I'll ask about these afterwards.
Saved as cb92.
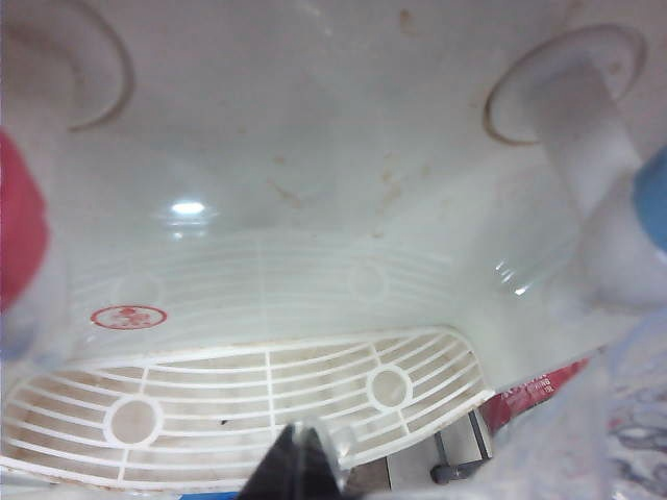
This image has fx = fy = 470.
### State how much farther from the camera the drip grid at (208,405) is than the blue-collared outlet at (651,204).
About 153 millimetres

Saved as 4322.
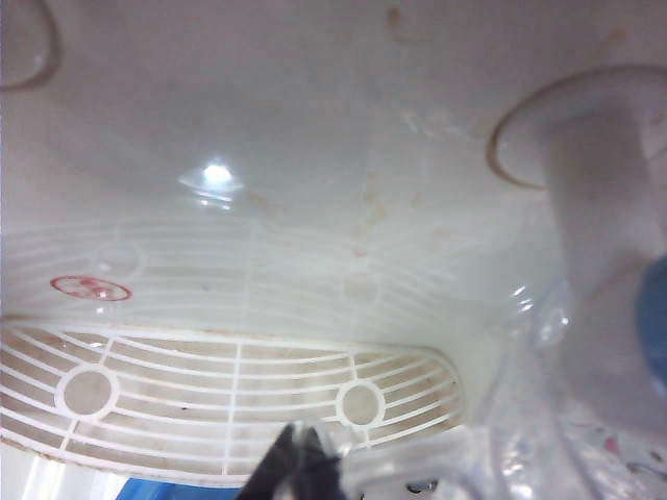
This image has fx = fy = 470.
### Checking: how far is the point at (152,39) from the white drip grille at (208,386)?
About 180 millimetres

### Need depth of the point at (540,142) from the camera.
About 87 millimetres

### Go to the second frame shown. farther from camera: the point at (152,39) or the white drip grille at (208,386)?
The white drip grille at (208,386)

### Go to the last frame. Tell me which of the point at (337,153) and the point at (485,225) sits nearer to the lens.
The point at (337,153)

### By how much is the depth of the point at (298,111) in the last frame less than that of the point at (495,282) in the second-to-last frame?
127 millimetres

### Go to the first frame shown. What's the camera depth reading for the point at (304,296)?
About 194 millimetres

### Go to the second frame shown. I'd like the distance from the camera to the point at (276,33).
About 68 millimetres

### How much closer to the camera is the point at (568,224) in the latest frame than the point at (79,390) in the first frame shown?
136 millimetres

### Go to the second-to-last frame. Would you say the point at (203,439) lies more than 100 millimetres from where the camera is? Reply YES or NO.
YES

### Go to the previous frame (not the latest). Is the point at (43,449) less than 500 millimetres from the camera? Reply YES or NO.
YES

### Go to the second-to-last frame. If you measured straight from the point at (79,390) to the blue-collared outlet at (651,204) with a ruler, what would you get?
About 231 millimetres

